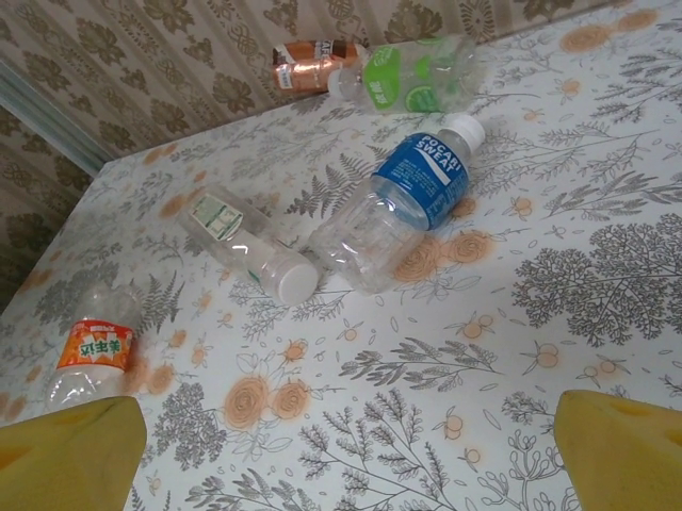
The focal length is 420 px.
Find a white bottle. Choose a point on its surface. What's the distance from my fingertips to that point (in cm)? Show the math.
Where the fingertips would meet: at (349, 413), depth ≈ 9.3 cm
White bottle: at (238, 234), depth ≈ 35.2 cm
Ahead = object depth - fingertip depth = 35.2 - 9.3 = 25.9 cm
Right of the fingertips ≈ -9.1 cm
Down from the fingertips ≈ -5.3 cm
Straight-line distance = sqrt(ahead^2 + right^2 + down^2) = sqrt(25.9^2 + (-9.1)^2 + (-5.3)^2) = 28.0 cm
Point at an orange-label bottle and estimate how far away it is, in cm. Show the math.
Location: (96, 341)
Edge pixels: (94, 363), (96, 321)
Apparent size = sqrt((96 - 94)^2 + (363 - 321)^2) = 42 px
True size ≈ 3.9 cm
Depth = focal length * true size / apparent size = 420 * 3.9 / 42 = 39.0 cm
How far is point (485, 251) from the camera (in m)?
0.301
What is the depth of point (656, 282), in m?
0.239
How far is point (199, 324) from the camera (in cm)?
39.5
